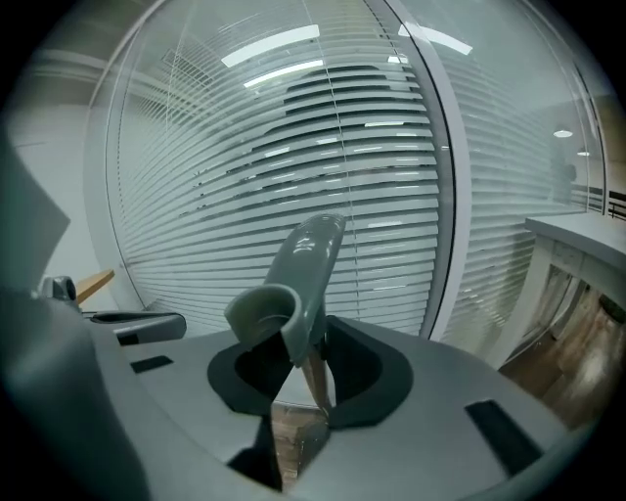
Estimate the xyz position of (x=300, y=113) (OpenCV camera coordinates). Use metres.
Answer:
(-0.021, -0.210, 0.183)

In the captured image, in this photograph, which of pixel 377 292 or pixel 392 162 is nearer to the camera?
pixel 392 162

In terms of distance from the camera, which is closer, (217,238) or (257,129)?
(257,129)

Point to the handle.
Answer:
[297,285]

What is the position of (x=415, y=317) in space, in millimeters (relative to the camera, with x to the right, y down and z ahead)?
(229, 156, 280)

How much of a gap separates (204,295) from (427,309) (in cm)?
56.5

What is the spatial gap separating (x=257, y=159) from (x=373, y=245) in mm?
243

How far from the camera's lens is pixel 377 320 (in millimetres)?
296

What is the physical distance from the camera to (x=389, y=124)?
0.170 meters

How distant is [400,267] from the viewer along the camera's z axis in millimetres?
245

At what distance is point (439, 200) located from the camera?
0.193 metres

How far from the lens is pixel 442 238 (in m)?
0.209

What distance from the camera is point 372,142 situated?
18.6 cm

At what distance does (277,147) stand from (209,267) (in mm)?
305

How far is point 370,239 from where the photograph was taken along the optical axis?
238 mm

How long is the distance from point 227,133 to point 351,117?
21.6cm

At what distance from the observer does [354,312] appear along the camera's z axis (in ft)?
0.969
